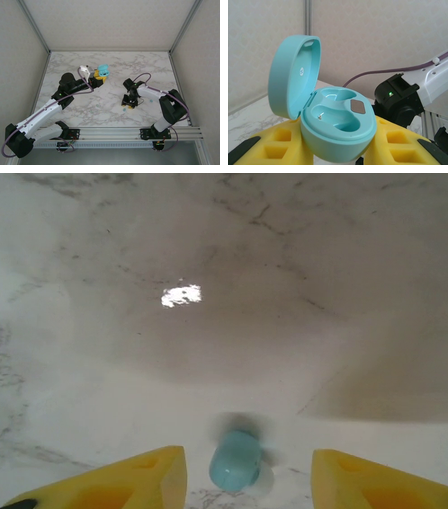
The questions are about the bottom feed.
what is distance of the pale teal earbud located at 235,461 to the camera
0.108 metres or so.
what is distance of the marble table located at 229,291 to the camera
0.085 metres or so.
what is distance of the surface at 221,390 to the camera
0.107 metres or so.
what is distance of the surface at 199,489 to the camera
0.148 metres or so.
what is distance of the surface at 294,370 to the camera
0.094 metres or so.
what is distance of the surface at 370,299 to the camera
0.076 metres or so.
